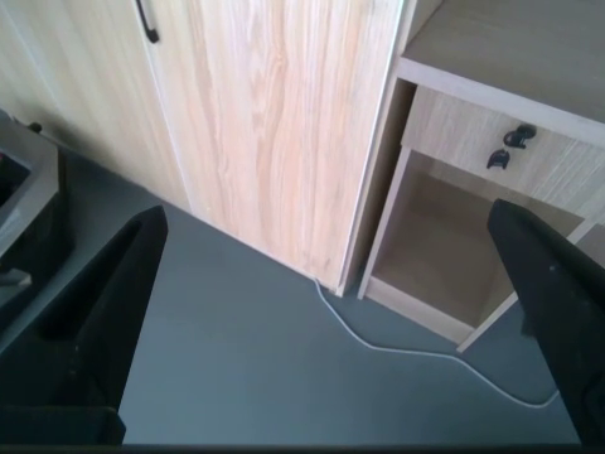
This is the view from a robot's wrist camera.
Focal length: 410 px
| the cabinet seen at column 276, row 114 depth value (inches) | 25.6 |
| the point at column 163, row 98 observed depth (inches) | 29.8 |
| measured depth of the point at column 324, row 324 (inches) | 38.8 |
| distance camera to the point at column 83, row 153 (inches) | 42.8 |
| the point at column 174, row 360 z-depth (inches) | 36.1 |
